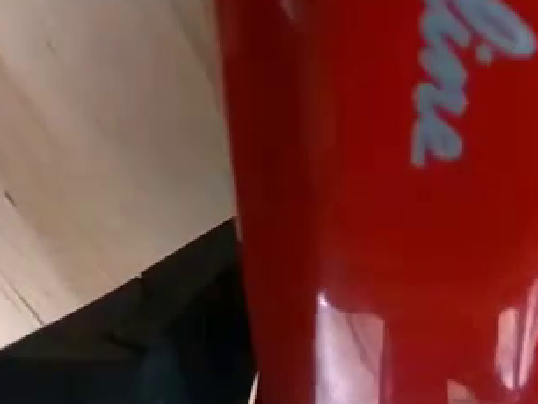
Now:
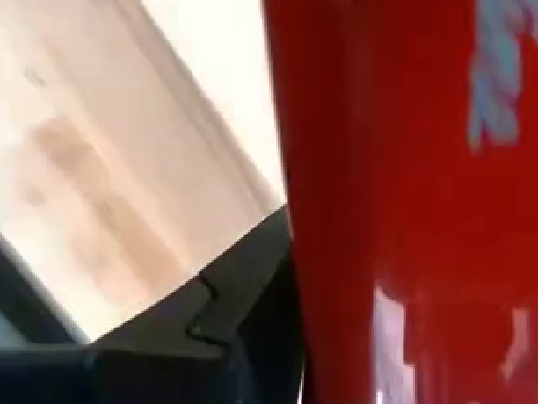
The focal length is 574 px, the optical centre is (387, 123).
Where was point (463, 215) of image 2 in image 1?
moved
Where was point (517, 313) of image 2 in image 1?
moved
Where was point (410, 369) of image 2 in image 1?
moved
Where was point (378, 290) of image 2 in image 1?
moved
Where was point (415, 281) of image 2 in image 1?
moved
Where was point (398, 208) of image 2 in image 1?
moved
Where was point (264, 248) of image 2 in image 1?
on the gripper
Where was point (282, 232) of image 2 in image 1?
on the gripper
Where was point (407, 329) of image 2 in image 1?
moved
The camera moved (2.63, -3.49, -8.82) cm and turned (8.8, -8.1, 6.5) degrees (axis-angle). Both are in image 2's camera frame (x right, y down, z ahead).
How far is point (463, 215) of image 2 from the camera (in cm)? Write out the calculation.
Same point in image 1: it moved, so can't triangulate
Depth by eye ≈ 6.1 cm
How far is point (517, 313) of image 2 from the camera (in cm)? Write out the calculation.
Same point in image 1: it moved, so can't triangulate
Depth by eye ≈ 6.4 cm
